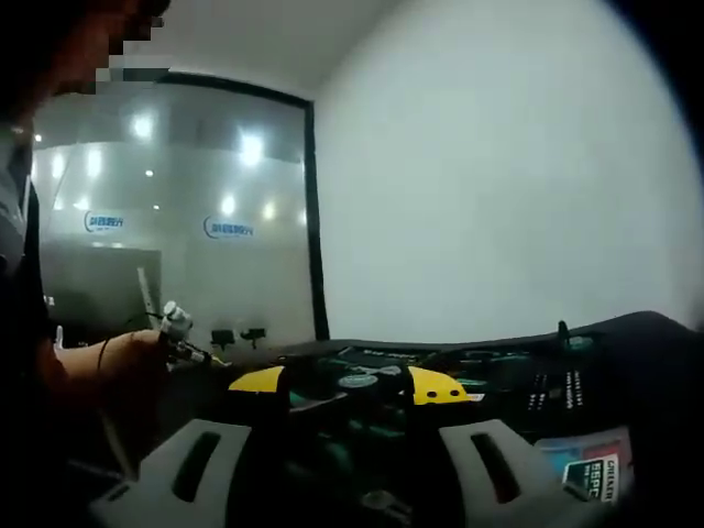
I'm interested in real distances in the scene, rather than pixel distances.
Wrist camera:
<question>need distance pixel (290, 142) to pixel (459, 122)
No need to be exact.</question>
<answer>1.02m</answer>
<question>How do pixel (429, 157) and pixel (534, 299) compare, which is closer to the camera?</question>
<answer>pixel (534, 299)</answer>
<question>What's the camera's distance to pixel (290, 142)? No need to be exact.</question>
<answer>1.25m</answer>
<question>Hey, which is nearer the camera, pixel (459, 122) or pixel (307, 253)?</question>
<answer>pixel (459, 122)</answer>
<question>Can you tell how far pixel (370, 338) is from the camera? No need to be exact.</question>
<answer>0.87m</answer>
